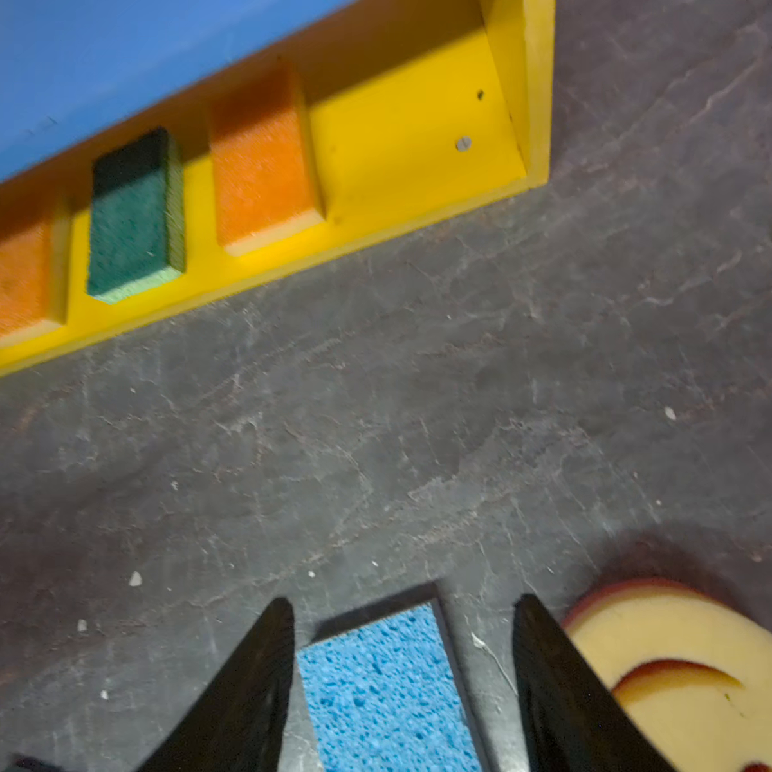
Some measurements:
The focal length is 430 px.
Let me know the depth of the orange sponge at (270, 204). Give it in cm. Close to 27.3cm.
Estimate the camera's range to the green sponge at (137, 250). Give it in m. I'd say 0.301m.
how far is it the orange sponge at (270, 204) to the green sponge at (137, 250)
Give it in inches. It comes to 4.2in.
